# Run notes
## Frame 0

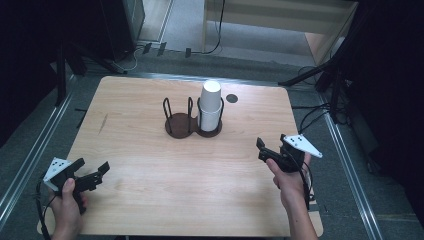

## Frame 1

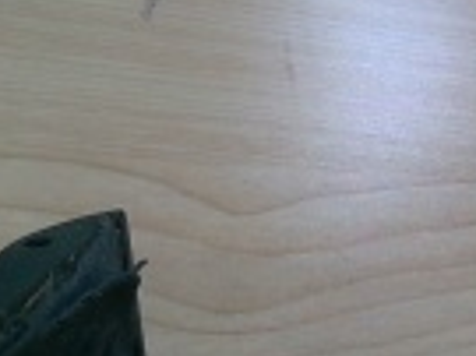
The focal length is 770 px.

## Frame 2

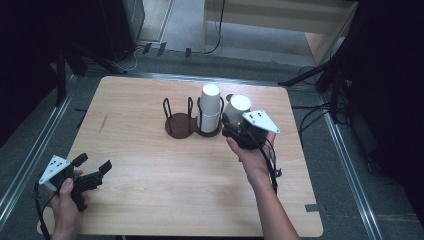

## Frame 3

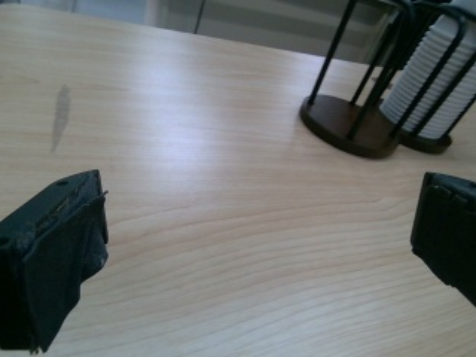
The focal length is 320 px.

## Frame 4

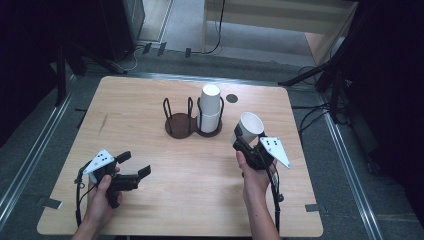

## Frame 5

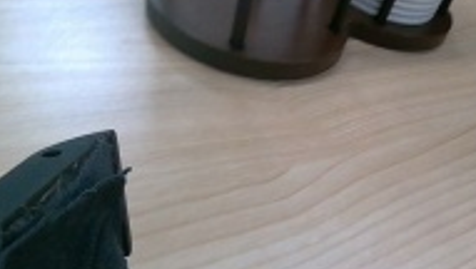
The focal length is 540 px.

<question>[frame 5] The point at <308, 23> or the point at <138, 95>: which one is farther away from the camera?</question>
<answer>the point at <308, 23></answer>
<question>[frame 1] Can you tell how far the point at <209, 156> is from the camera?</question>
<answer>approx. 175 mm</answer>
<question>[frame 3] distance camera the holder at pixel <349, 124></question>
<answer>approx. 339 mm</answer>
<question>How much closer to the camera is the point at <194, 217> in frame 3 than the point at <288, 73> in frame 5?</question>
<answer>70 mm</answer>
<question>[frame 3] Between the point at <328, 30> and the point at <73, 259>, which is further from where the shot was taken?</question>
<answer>the point at <328, 30></answer>
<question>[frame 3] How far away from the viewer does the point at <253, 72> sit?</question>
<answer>approx. 414 mm</answer>
